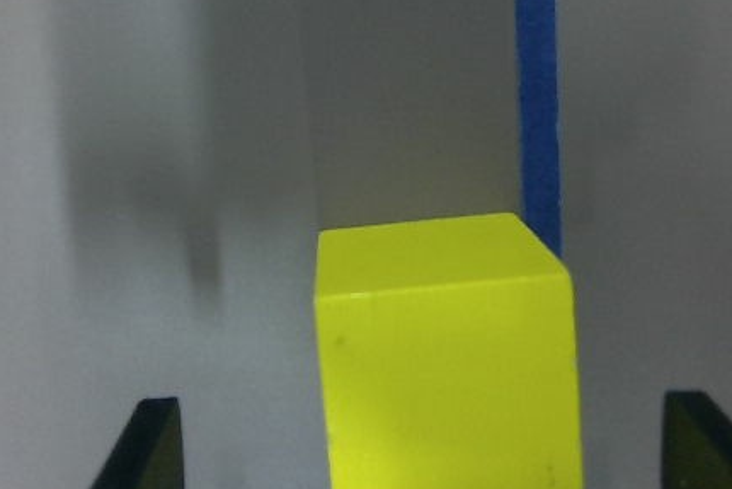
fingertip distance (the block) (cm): 2.4
